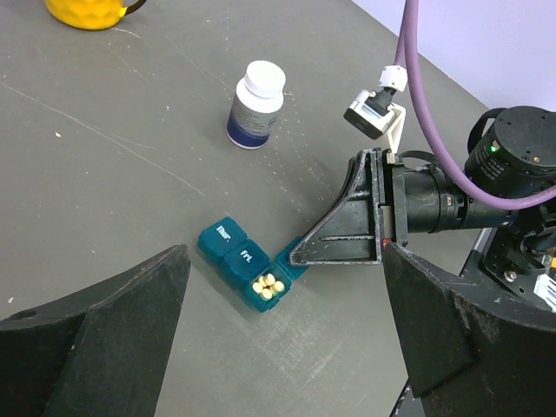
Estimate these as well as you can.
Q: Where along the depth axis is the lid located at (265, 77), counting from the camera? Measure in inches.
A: 12.9 in
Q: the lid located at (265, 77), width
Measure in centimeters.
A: 3.9 cm
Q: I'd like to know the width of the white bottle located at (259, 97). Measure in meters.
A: 0.048 m
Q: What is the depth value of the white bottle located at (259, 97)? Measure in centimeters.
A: 33.4 cm
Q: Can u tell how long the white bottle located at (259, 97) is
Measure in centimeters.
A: 9.5 cm
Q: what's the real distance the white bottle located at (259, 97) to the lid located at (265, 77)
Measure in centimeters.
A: 2.0 cm
